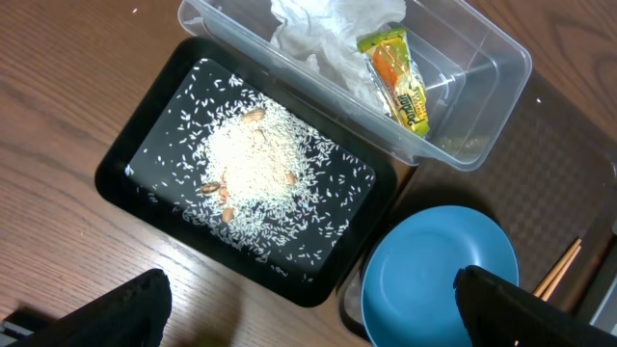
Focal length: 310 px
the green-and-orange wrapper lateral offset from jaws	right: 88 millimeters
the black tray located at [119, 188] left/right from fingers	left: 207 millimeters
viewer distance to the green-and-orange wrapper	338 millimeters
the white napkin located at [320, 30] vertical alignment error from the tool axis, hand camera	up: 64 millimeters
gripper-frame up/down to the green-and-orange wrapper	up: 28 millimeters
